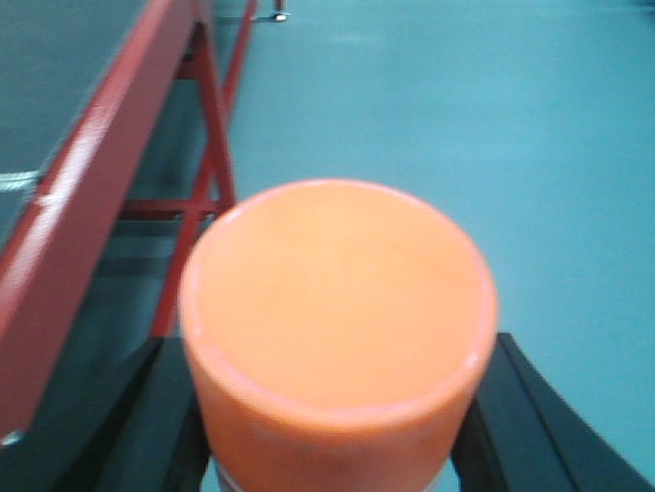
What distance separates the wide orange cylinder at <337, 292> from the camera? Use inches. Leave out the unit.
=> 4.0
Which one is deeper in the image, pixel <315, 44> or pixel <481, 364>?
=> pixel <315, 44>
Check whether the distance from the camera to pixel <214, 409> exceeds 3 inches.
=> yes
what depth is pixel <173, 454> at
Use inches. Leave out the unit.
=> 3.7
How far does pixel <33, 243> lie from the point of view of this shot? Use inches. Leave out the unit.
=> 19.9
